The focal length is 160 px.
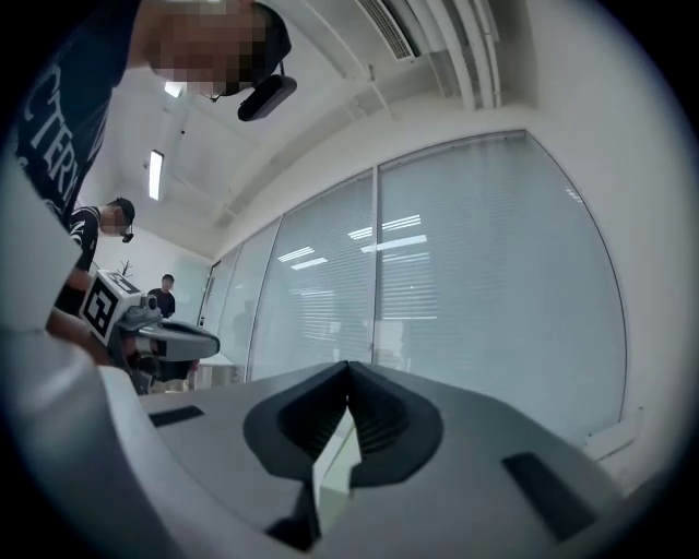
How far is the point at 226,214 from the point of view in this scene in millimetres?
3329

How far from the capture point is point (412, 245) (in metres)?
0.745

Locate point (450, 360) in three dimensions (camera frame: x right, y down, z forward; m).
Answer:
(0.363, 0.300, 0.505)

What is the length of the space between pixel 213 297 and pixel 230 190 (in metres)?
2.013

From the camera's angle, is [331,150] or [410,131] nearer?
[410,131]

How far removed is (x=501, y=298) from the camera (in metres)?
0.468

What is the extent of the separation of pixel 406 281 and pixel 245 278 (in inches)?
68.99

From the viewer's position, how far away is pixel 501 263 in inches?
19.63

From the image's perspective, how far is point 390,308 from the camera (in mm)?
707

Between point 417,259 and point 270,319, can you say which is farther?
point 270,319

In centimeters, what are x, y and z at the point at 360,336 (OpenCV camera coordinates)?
(5.0, 27.0, 72.8)

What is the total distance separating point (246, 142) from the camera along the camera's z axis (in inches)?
68.57

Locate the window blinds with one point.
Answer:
(470, 285)

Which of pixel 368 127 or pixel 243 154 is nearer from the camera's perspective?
pixel 368 127

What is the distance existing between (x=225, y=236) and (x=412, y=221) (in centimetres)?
427.3

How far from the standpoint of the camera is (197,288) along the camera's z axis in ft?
9.901

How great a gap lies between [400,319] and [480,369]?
358 millimetres

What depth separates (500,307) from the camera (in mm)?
463
